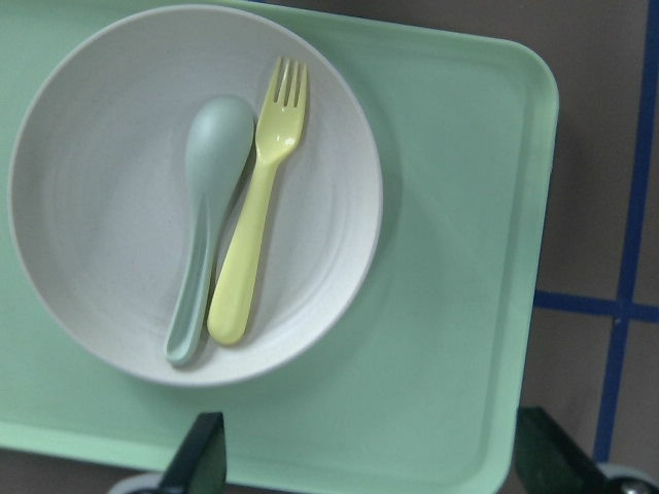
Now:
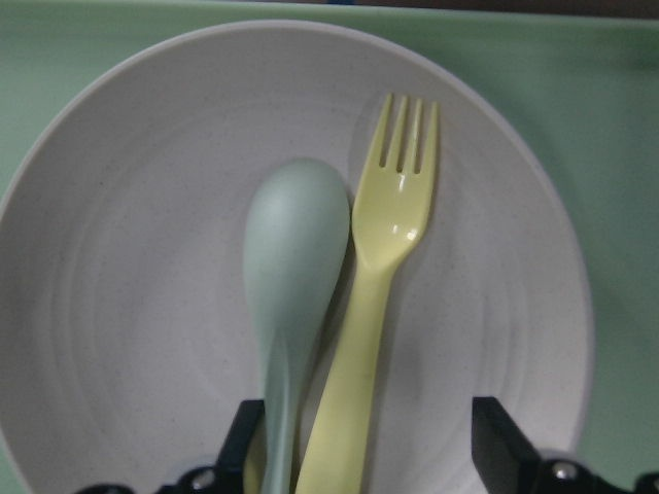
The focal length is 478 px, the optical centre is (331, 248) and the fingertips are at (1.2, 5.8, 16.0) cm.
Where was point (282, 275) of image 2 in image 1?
[208, 158]
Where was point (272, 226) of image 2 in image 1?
[203, 130]
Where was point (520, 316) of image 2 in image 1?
[351, 197]
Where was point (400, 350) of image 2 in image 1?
[281, 217]
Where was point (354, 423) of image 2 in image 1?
[250, 259]
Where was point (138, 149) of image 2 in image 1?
[120, 81]
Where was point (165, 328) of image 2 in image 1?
[131, 199]
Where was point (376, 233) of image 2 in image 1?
[268, 141]
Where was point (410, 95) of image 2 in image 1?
[291, 58]
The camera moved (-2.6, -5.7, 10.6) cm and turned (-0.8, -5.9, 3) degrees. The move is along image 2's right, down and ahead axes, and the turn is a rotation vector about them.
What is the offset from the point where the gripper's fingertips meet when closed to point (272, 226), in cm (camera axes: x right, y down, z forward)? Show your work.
Match in image 1: (203, 130)
Lens distortion: small
Without the rotation = (203, 130) rotated by (0.8, 5.9, -3) degrees = (248, 131)
Disparity in y = 131 - 226 = -95 px
Pixels from centre = 131 - 248 = -117 px
Depth = (focal length · move down - pixels from centre · move ahead) / disparity = (478 · (-5.7) - (-117) · 10.6) / (-95) = (-2724.6 - (-1240.2)) / (-95) = -1484.4 / (-95) = 15.6 cm
Right of the camera = (x - centre x) · depth / focal length = (272 - 331) · 15.6 / 478 = -1.9 cm
Down from the camera = (y - centre y) · depth / focal length = (226 - 248) · 15.6 / 478 = -0.7 cm
Offset = (right, down, depth) - fingertips = (-1.9, -0.7, 15.6) - (1.2, 5.8, 16.0) = (-3.1, -6.5, -0.4) cm
Between the fingers? no
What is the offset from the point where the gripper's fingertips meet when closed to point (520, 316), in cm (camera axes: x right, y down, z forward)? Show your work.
Match in image 1: (351, 197)
Lens distortion: small
Without the rotation = (351, 197) rotated by (0.8, 5.9, -3) degrees = (398, 187)
Disparity in y = 187 - 316 = -129 px
Pixels from centre = 187 - 248 = -61 px
Depth = (focal length · move down - pixels from centre · move ahead) / disparity = (478 · (-5.7) - (-61) · 10.6) / (-129) = (-2724.6 - (-646.6)) / (-129) = -2078 / (-129) = 16.1 cm
Right of the camera = (x - centre x) · depth / focal length = (520 - 331) · 16.1 / 478 = 6.4 cm
Down from the camera = (y - centre y) · depth / focal length = (316 - 248) · 16.1 / 478 = 2.3 cm
Offset = (right, down, depth) - fingertips = (6.4, 2.3, 16.1) - (1.2, 5.8, 16.0) = (5.2, -3.5, 0.1) cm
Between the fingers? no
